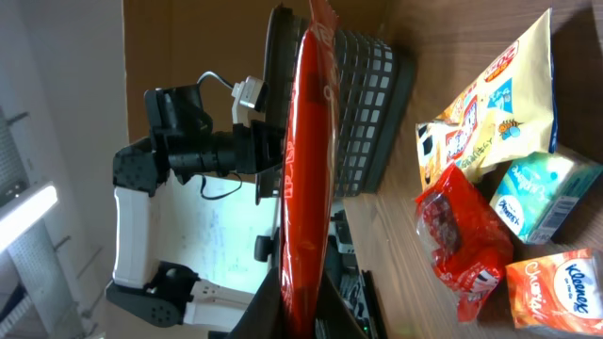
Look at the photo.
Q1. what's the gap in depth from the point at 480,271 to the point at 209,45
Tell me briefly.
A1. Approximately 23.9 inches.

Q2. Determine whether the point at 429,168 is located at a distance greater than 7.5 inches from the camera.
A2. Yes.

Q3. what depth is the point at 138,128 at
Answer in a sentence.
A3. The camera is 37.7 inches from the point at 138,128.

Q4. Could you work out the distance between the point at 588,56 and the point at 460,44? Tell me briefly.
A4. roughly 8.0 inches

Q5. I'm wondering how far the point at 429,168 is from the point at 480,271. Tell me briefly.
A5. Just about 5.9 inches.

Q6. Quick check: how far is the point at 158,230 from the point at 209,45? Tell me briefly.
A6. ~23.4 inches

